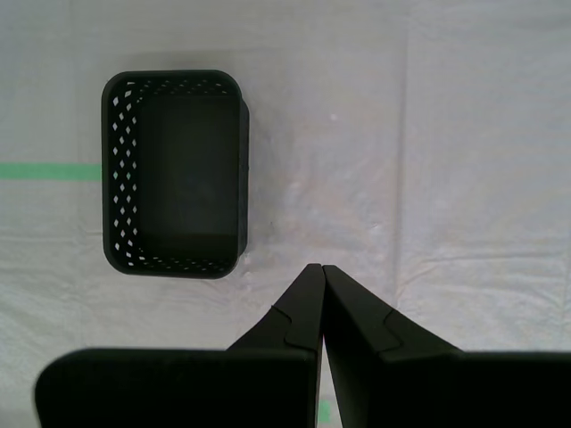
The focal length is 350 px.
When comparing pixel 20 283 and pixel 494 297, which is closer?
pixel 494 297

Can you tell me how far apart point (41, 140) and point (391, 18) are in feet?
1.332

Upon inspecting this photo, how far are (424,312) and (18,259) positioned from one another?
18.60 inches

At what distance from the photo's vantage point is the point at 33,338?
1.374 feet

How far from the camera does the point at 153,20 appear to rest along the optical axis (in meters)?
0.370

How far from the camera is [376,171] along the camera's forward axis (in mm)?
359

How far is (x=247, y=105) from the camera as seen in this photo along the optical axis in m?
0.367

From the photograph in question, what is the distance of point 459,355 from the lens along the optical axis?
0.116 ft

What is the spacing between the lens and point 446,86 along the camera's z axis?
34.5 centimetres

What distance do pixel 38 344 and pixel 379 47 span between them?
0.518 meters

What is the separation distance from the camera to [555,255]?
0.348 m

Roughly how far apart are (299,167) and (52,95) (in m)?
0.293

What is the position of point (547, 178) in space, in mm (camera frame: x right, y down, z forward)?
(254, -37, 342)

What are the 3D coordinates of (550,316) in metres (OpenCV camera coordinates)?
(0.266, 0.103, 0.354)

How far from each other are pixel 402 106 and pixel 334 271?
0.298 metres

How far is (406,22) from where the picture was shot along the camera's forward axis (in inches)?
13.51

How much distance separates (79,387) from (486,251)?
389 millimetres

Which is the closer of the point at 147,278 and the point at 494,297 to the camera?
the point at 494,297

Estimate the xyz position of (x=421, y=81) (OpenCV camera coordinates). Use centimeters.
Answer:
(13.0, -13.5, 34.7)

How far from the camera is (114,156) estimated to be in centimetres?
34.1
